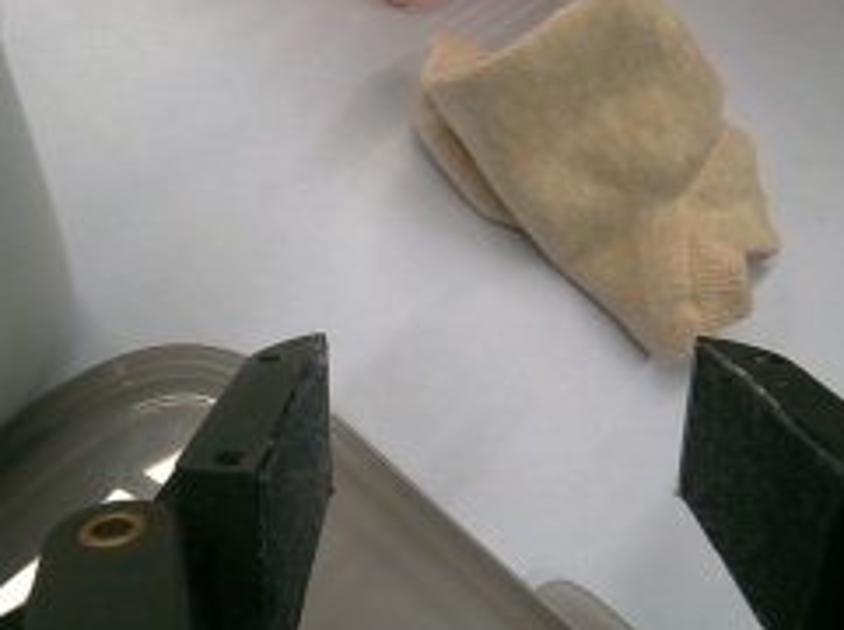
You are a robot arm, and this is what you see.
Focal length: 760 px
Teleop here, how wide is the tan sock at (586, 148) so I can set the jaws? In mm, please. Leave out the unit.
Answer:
56
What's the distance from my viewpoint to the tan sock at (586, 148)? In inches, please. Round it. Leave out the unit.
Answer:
7
